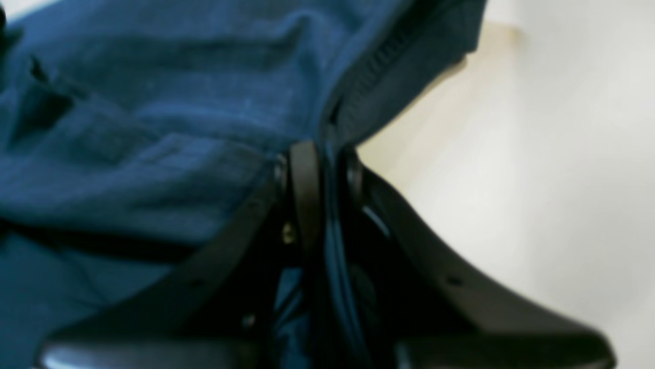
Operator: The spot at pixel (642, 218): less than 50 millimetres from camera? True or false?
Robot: false
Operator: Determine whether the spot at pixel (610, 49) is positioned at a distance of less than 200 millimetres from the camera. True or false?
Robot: true
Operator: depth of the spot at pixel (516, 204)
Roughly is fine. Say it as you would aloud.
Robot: ninety-eight millimetres
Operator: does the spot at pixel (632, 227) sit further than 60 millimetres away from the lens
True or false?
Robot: true
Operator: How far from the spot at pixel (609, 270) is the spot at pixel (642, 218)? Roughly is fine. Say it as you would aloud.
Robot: twenty-three millimetres
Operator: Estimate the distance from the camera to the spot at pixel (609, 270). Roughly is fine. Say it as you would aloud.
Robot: ninety-five millimetres
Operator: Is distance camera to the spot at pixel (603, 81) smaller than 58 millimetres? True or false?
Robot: false
